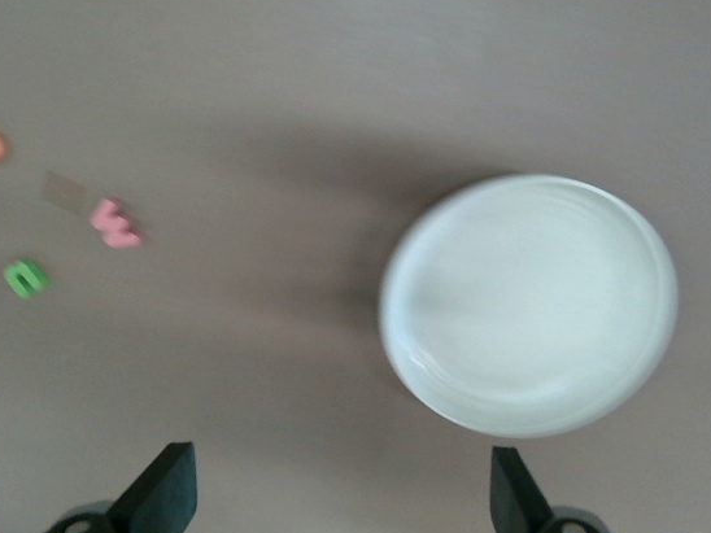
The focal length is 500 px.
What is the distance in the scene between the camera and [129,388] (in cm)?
42.2

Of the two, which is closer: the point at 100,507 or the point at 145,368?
the point at 145,368

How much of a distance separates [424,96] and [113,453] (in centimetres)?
39.4

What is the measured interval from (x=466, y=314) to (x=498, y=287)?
0.031 metres

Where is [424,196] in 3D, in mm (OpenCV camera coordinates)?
(48, -48, 347)

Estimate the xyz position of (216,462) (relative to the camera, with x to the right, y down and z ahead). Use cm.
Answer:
(-12.1, 17.0, 43.8)

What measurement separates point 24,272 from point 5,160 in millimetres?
83

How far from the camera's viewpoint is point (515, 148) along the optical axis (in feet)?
1.085

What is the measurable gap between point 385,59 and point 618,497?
39.7 cm

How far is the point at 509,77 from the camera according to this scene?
31.7 centimetres

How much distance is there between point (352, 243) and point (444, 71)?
130 millimetres

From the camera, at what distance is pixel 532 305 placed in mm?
360

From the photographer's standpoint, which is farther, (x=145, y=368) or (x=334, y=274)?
(x=145, y=368)

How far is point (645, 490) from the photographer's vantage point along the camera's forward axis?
1.329 feet

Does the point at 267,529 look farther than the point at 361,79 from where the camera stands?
Yes

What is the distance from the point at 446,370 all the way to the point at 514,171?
0.155m

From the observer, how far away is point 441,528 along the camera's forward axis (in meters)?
0.438

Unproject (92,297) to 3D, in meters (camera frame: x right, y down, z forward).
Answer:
(-0.203, 0.024, 0.397)

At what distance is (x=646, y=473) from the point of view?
0.400 meters

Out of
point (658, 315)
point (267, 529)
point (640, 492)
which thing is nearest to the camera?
point (658, 315)

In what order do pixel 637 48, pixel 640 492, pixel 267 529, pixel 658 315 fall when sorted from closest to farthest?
pixel 637 48 → pixel 658 315 → pixel 640 492 → pixel 267 529

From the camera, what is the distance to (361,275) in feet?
1.214

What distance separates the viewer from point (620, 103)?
315 mm
